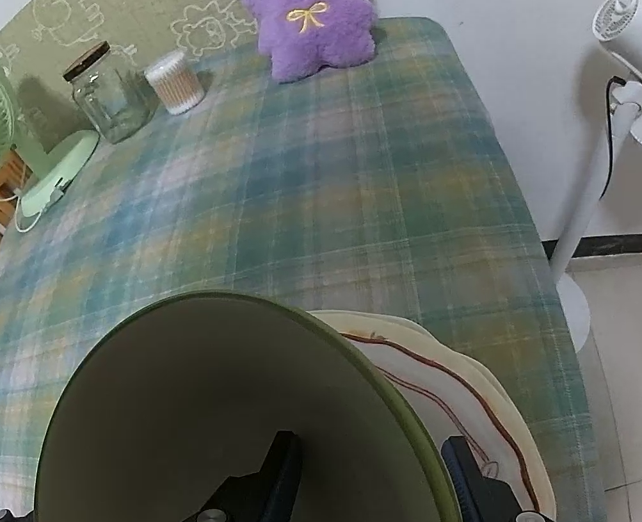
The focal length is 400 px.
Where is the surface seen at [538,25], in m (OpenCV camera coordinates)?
(0.306, -0.386, 0.461)

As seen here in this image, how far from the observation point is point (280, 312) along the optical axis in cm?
7.8

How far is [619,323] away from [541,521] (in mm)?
1058

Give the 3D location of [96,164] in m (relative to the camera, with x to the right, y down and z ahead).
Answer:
(-0.314, -0.150, 0.482)

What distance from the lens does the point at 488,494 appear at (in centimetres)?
7.2

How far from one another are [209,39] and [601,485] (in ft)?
2.176

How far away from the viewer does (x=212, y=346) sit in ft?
0.330

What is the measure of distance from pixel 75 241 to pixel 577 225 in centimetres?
76.6

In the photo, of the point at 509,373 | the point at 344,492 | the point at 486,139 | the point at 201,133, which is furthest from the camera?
the point at 201,133

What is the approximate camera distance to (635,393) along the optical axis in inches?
27.65

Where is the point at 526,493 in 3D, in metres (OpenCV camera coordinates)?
(0.071, 0.078, 0.106)

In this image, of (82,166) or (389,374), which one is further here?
(82,166)

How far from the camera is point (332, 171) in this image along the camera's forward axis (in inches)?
12.13

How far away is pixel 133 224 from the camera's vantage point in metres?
0.358

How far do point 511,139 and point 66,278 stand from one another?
0.721 m

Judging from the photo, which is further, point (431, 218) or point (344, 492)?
point (431, 218)

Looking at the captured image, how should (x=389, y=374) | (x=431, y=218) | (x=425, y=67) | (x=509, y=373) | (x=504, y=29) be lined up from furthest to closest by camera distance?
(x=504, y=29), (x=425, y=67), (x=431, y=218), (x=509, y=373), (x=389, y=374)

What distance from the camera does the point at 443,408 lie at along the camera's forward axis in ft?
0.449

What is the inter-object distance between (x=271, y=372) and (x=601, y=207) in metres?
0.991

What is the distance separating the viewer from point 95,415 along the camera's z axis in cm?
10.2

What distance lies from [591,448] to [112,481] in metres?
0.212

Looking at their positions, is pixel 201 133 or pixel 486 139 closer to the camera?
pixel 486 139

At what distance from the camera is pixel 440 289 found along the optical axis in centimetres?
22.3
